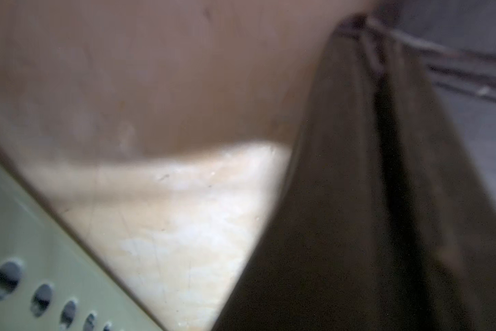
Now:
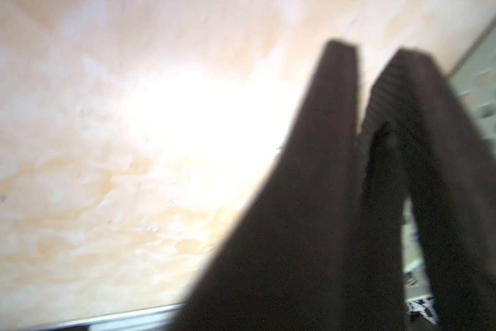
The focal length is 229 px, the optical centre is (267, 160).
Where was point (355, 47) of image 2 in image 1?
moved
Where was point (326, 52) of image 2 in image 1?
moved
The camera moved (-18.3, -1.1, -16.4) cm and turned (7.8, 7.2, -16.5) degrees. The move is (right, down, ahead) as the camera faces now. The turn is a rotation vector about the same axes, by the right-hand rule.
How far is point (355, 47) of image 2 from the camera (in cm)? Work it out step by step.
In image 1: it moved, so can't triangulate
Depth by eye ≈ 8.5 cm
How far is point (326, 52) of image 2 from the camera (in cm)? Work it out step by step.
In image 1: it moved, so can't triangulate
Depth by eye ≈ 8.2 cm
